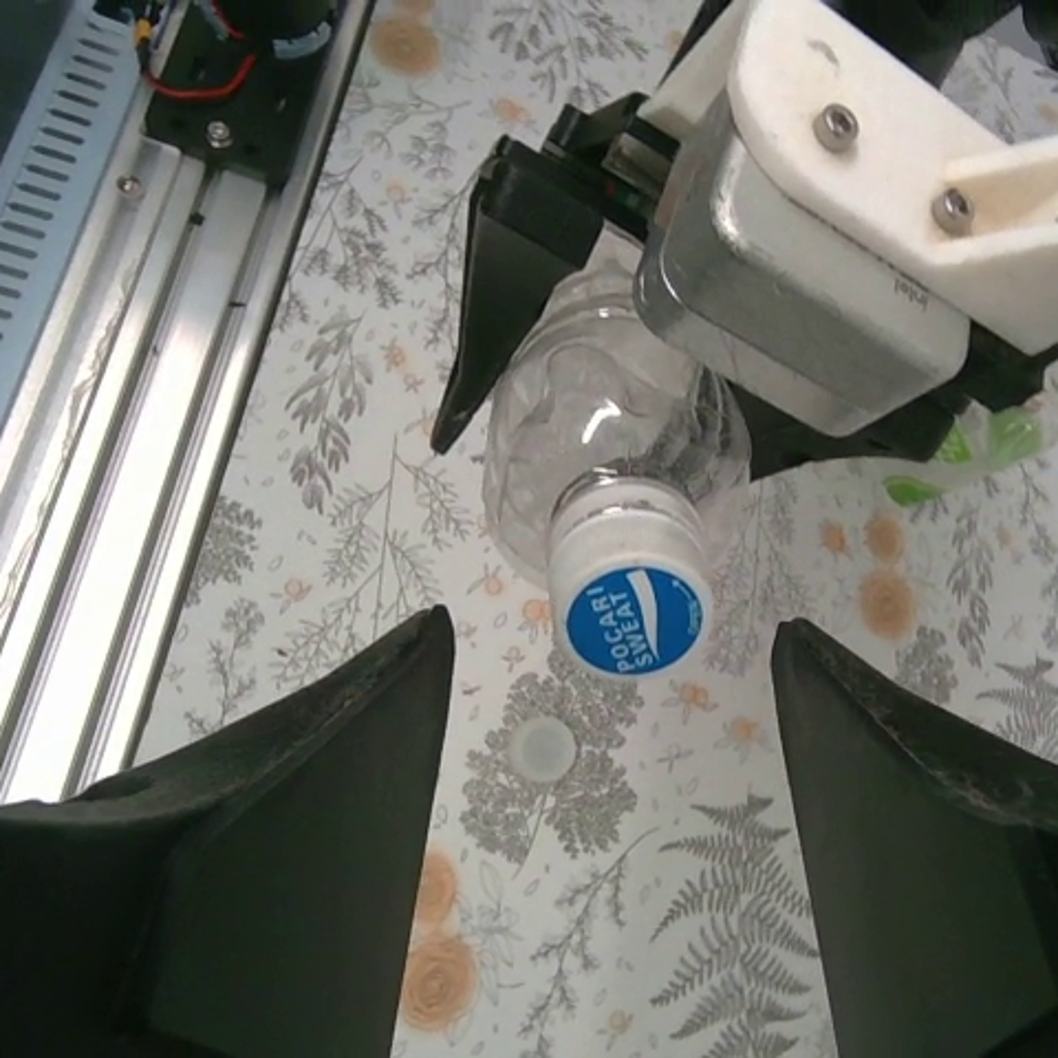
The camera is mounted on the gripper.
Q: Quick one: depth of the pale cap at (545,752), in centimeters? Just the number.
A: 43.6
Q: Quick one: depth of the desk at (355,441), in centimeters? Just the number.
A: 43.9
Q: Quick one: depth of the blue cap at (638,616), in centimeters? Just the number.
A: 15.3
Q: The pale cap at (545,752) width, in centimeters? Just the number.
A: 3.5
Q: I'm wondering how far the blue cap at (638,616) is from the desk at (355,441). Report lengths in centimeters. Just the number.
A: 32.2
